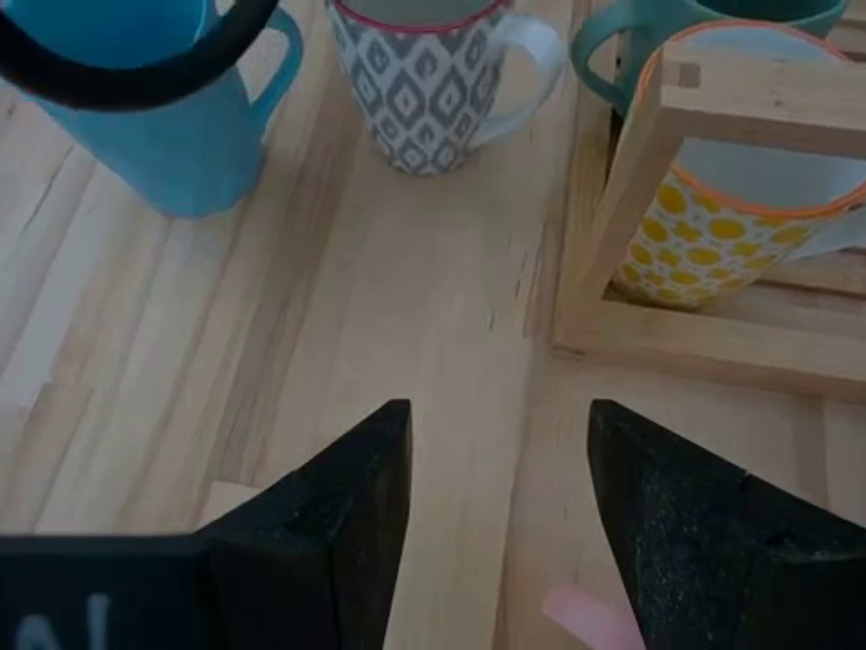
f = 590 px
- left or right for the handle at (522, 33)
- right
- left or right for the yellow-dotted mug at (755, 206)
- right
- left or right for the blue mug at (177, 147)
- left
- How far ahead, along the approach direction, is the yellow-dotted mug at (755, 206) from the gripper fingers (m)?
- 0.092 m
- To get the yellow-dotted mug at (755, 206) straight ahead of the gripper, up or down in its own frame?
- up
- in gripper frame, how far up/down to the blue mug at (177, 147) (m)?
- up: 0.044 m
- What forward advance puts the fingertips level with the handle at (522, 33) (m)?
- 0.195 m
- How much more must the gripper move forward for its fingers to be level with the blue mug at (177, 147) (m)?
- 0.180 m
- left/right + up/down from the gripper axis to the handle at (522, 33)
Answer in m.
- right: 0.018 m, up: 0.092 m
